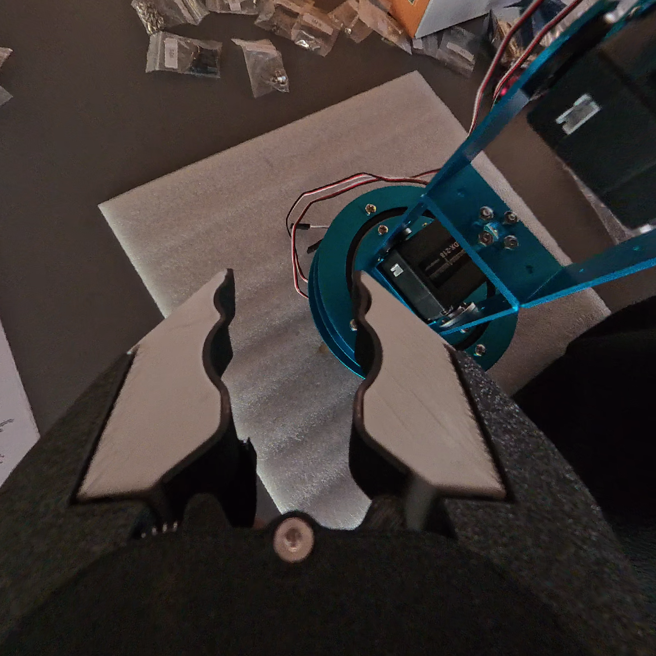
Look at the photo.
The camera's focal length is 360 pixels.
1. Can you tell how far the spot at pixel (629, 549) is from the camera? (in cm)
19.3 centimeters
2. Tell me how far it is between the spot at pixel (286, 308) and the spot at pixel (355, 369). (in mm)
75 millimeters
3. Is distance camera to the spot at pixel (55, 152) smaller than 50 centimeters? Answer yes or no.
yes
